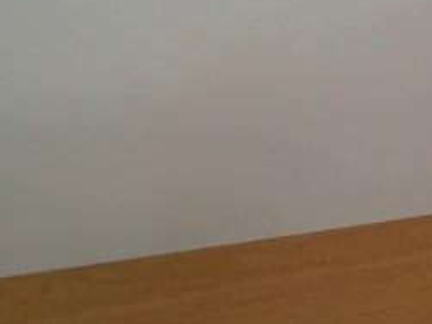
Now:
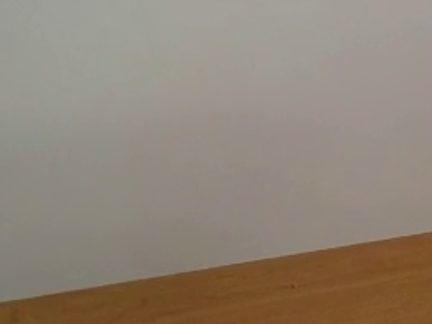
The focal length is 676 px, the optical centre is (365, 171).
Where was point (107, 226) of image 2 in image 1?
[137, 199]
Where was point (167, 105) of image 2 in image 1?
[199, 76]
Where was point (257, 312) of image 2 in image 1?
[287, 288]
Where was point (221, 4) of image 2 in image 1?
out of view
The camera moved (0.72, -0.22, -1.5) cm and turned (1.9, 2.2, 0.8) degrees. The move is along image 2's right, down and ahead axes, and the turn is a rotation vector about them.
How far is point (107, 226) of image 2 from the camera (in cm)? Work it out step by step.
In image 1: (137, 199)
Lens distortion: small
Corrected for the turn = (137, 199) rotated by (-1.9, -2.2, -0.8) degrees = (108, 225)
Shift in x = 108 - 107 = 1 px, too small to triangulate
Estimated depth: about 55.8 cm
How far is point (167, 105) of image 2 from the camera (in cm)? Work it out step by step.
In image 1: (199, 76)
Lens distortion: small
Corrected for the turn = (199, 76) rotated by (-1.9, -2.2, -0.8) degrees = (171, 100)
Shift in y = 100 - 105 = -5 px, too small to triangulate
Estimated depth: about 51.0 cm
